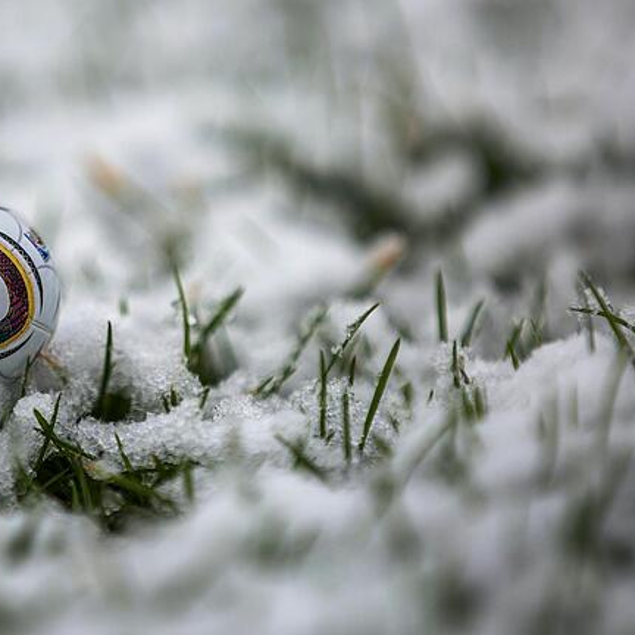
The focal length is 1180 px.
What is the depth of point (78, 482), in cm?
25.9
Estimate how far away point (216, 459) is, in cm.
25.6
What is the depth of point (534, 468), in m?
0.221
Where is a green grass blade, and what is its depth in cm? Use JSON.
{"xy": [378, 393], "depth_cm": 26.2}
